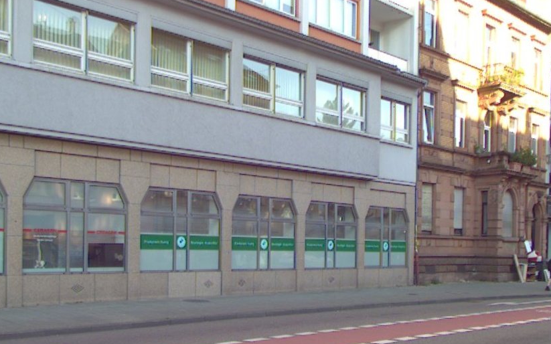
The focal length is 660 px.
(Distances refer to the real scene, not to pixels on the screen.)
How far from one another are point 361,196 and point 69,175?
39.4ft

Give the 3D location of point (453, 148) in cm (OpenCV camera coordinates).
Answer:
(768, -92, 3020)

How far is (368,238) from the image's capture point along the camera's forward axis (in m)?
25.3

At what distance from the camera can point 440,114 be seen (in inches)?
1161

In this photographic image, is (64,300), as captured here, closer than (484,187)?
Yes

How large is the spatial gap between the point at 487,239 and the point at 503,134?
5.34 m

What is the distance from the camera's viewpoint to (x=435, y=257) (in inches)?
1123

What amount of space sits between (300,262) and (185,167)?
5.64m

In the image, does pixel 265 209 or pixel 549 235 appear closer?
pixel 265 209

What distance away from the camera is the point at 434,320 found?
15.2 m

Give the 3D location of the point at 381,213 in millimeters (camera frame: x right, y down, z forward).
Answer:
(4026, 1567, 26129)

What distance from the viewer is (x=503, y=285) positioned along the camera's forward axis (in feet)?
90.4

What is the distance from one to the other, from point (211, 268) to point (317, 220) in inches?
198

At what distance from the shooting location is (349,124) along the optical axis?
958 inches

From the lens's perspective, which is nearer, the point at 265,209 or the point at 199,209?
the point at 199,209

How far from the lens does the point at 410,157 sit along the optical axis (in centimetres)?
2741

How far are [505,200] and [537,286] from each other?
467cm

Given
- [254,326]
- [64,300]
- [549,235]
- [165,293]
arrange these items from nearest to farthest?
[254,326], [64,300], [165,293], [549,235]

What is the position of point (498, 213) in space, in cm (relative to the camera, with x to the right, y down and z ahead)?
(989, 188, 3078)

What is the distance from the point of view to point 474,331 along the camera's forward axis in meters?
12.9

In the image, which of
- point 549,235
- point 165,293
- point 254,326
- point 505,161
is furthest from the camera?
point 549,235

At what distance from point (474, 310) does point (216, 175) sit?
8.08 metres

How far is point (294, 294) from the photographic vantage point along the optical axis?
20.3 m
